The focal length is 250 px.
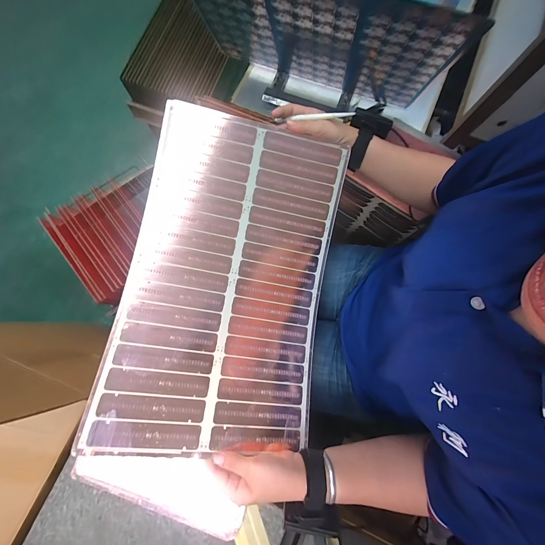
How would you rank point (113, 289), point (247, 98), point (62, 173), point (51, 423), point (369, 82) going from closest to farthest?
1. point (51, 423)
2. point (369, 82)
3. point (247, 98)
4. point (113, 289)
5. point (62, 173)

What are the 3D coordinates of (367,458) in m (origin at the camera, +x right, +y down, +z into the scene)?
(0.130, 0.255, 0.344)

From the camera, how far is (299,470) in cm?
32.3

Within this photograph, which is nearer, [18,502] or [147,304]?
[147,304]

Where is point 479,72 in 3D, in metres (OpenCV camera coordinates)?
(0.378, -0.364, 0.458)

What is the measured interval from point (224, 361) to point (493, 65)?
691mm

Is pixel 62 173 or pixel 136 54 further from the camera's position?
pixel 62 173

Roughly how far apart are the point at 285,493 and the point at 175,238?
384 mm

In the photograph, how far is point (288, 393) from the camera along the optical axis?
0.40 meters

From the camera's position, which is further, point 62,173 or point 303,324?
point 62,173

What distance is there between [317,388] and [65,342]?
672 millimetres

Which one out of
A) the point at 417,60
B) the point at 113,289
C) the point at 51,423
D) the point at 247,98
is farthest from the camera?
the point at 113,289

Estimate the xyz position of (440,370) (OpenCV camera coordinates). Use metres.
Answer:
(0.166, 0.097, 0.249)

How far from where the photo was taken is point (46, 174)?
1165 mm

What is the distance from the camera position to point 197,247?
0.41 m

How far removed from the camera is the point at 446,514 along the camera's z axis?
11.03 inches

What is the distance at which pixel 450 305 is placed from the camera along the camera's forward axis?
25.3 centimetres

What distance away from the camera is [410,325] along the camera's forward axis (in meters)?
0.30

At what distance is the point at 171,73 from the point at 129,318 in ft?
2.66

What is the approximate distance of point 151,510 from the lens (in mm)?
448

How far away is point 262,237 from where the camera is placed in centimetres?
43.5

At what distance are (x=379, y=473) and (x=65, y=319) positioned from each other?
1.23m

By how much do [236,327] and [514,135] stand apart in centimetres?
41.0
